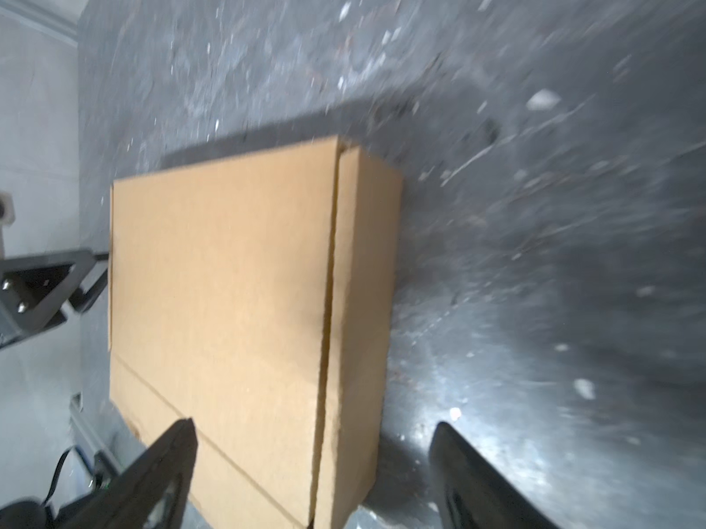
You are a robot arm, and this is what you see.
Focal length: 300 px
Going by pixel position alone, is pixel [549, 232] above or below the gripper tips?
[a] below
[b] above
b
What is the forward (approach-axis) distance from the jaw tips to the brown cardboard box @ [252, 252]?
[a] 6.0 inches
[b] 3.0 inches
b
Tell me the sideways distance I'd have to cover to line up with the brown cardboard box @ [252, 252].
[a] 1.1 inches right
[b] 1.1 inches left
b
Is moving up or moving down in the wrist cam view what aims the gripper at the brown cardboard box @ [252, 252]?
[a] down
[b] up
b
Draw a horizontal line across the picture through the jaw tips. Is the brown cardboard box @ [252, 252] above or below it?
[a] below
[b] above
b
